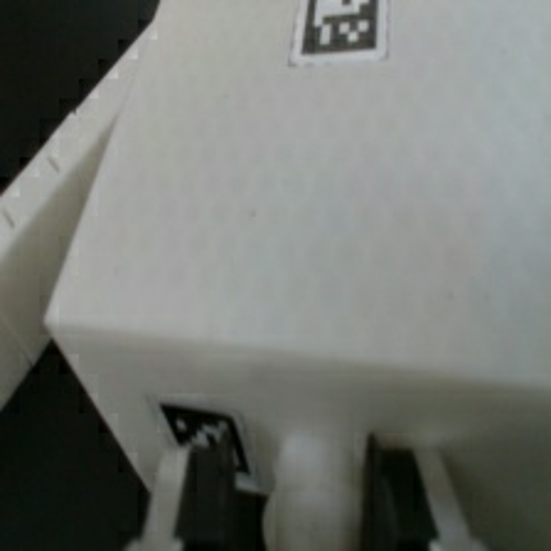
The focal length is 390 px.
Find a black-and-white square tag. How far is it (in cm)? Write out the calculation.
Position in the image: (325, 30)
Edge pixels: (296, 33), (387, 33)
Apparent span = 387 - 296 = 91 px
Real span ≈ 2.4 cm
Distance from the camera = focal length × real span / apparent span = 390 × 2.4 / 91 = 10.3 cm
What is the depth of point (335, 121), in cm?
9.2
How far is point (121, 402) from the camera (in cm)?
9.5
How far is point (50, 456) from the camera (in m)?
0.142
